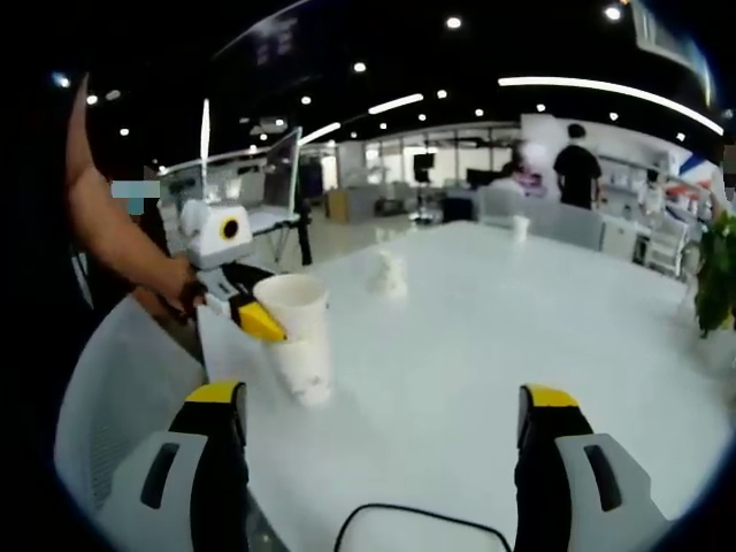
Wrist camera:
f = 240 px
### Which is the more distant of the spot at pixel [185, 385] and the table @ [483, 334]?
the table @ [483, 334]

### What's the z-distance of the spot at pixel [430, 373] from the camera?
290 mm

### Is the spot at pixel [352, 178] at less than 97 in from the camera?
nope

